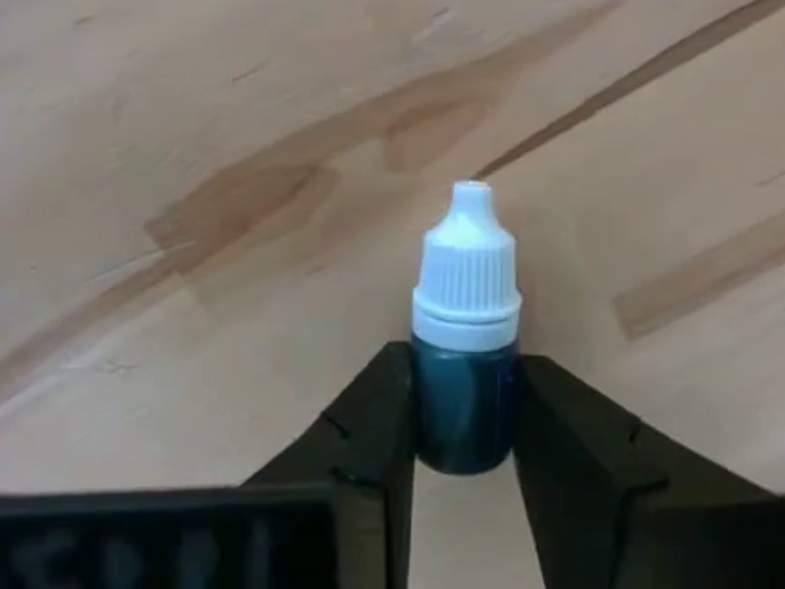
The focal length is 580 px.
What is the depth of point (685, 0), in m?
0.092
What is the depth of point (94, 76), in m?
0.089
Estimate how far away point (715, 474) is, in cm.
6.3
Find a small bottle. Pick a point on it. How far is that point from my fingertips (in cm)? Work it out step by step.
Where the fingertips would meet: pixel (470, 373), depth: about 11.0 cm
Small bottle: pixel (466, 300), depth: about 9.1 cm
Forward = object depth - fingertip depth = 9.1 - 11.0 = -1.9 cm
Right of the fingertips: about -0.2 cm
Down from the fingertips: about -1.4 cm
Distance = sqrt(forward^2 + right^2 + down^2) = sqrt((-1.9)^2 + (-0.2)^2 + (-1.4)^2) = 2.4 cm
